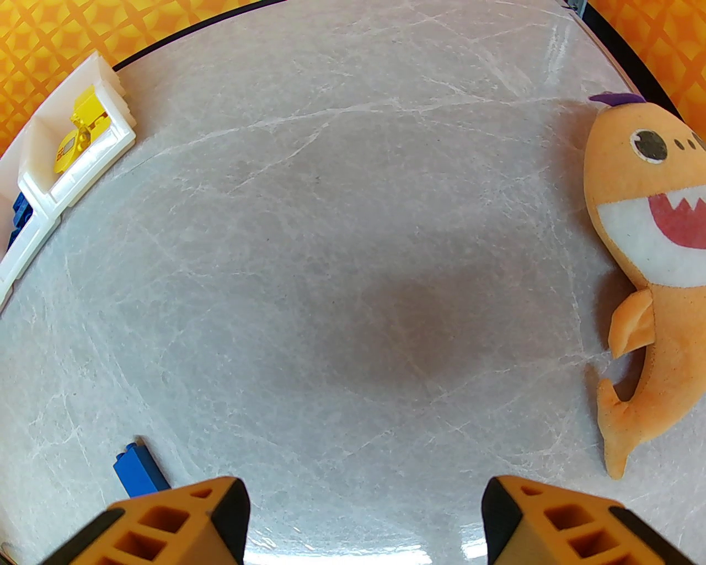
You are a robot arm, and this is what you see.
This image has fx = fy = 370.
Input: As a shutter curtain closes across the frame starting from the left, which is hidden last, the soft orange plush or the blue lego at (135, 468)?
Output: the soft orange plush
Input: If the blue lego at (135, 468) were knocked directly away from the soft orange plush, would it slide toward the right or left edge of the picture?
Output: left
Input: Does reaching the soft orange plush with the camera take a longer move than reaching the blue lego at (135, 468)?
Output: no
